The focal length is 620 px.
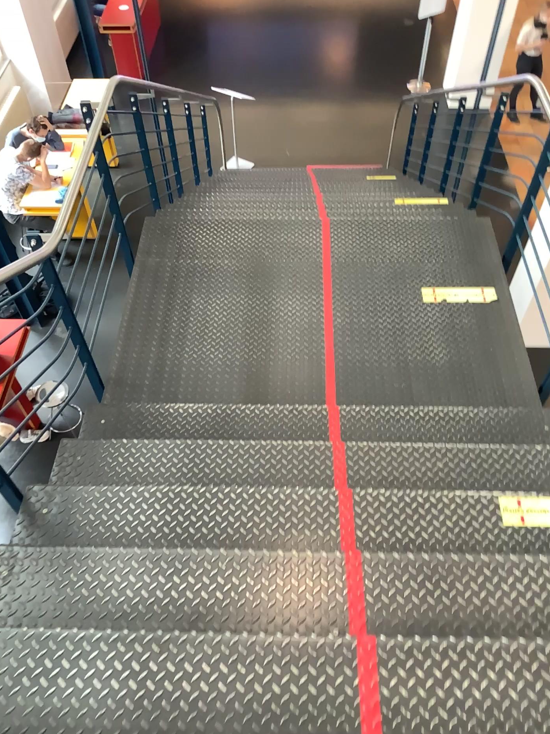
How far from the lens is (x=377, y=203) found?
179 inches

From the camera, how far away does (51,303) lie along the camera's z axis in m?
2.54

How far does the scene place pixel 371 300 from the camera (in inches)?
137

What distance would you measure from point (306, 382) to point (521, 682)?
178 centimetres

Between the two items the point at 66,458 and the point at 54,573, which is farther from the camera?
the point at 66,458

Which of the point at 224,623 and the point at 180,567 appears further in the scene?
the point at 180,567

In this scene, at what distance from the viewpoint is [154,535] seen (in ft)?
6.74

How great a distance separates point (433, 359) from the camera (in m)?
3.23

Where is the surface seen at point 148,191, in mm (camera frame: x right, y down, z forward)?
(-896, -1240, 4407)

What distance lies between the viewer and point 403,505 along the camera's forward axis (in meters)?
2.22

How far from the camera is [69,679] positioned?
1.53 metres

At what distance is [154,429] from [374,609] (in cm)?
130

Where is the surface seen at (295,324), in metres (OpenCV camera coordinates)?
(0.11, -0.23, 3.38)

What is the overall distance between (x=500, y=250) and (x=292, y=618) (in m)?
2.74

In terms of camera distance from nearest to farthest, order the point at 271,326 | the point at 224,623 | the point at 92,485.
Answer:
1. the point at 224,623
2. the point at 92,485
3. the point at 271,326

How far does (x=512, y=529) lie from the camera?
2086 millimetres

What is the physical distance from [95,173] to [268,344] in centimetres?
124

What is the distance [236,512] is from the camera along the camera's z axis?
85.5 inches

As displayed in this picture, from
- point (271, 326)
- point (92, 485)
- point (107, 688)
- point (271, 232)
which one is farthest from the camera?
point (271, 232)

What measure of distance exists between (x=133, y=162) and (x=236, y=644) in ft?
10.5

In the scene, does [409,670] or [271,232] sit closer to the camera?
[409,670]

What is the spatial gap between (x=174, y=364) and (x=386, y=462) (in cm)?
125

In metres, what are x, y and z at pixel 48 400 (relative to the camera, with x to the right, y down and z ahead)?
(-0.90, 0.13, 2.50)
